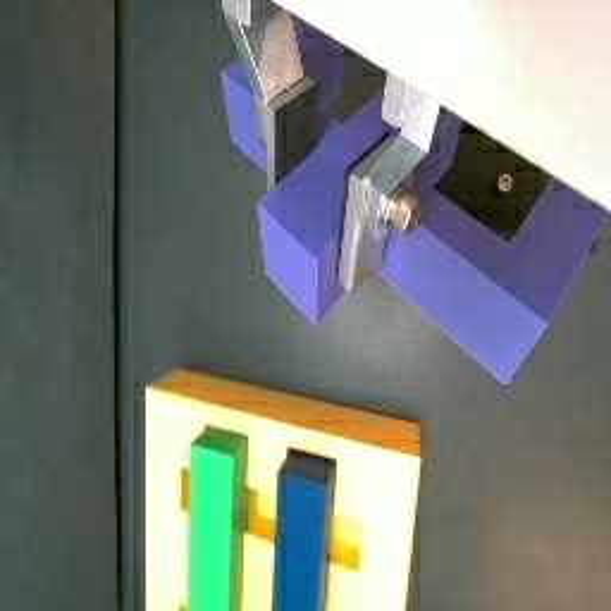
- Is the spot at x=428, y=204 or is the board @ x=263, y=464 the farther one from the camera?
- The board @ x=263, y=464.
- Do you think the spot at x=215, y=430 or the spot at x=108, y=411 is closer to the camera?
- The spot at x=215, y=430.
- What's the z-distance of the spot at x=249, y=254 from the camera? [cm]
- Approximately 34.2 cm.
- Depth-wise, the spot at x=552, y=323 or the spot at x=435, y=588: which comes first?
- The spot at x=552, y=323.
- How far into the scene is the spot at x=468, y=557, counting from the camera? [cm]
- Approximately 31.7 cm.
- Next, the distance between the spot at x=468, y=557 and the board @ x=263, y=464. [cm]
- Approximately 18.7 cm.
